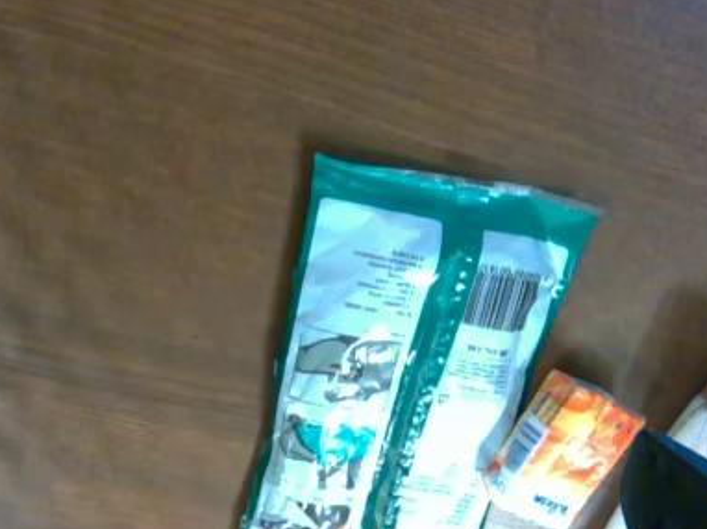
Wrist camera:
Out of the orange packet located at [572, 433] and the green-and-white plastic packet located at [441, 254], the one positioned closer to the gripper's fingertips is the green-and-white plastic packet.
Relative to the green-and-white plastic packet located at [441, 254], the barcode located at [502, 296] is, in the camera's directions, 3.2 centimetres right, 2.0 centimetres down and 0.9 centimetres forward.
